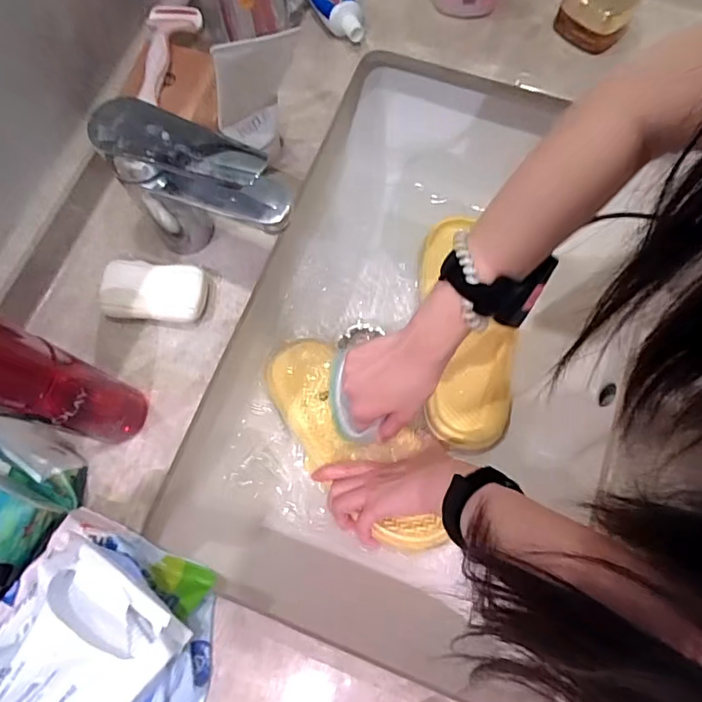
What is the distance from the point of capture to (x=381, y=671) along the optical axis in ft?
1.12

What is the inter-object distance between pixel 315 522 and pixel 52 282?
1.077 feet

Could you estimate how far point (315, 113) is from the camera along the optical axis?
0.47 m

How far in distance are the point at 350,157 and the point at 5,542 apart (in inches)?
19.02

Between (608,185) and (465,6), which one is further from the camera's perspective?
(465,6)

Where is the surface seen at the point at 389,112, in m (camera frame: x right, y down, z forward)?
(0.043, -0.265, 0.558)

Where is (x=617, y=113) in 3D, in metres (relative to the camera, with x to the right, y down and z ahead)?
(0.153, -0.136, 0.289)

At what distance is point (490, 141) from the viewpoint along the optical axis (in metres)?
0.56

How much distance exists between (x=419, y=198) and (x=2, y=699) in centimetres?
56.5

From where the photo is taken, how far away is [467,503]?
14.29 inches

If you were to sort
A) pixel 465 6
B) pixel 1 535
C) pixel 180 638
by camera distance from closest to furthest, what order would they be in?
pixel 180 638, pixel 1 535, pixel 465 6

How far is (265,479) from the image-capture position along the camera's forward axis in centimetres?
51.9

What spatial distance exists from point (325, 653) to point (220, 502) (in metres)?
0.19

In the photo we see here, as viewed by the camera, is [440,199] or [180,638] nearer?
[180,638]

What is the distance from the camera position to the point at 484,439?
49.4 cm

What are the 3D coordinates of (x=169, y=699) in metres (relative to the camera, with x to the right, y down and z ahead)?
(-0.115, 0.221, 0.319)

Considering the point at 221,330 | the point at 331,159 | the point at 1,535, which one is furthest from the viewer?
the point at 331,159

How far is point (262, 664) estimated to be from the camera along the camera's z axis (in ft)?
1.11

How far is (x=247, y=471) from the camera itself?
519 millimetres

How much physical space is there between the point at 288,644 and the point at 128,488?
0.16 meters

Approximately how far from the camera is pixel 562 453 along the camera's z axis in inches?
18.30

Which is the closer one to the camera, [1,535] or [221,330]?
[1,535]

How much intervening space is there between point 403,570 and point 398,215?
1.304ft
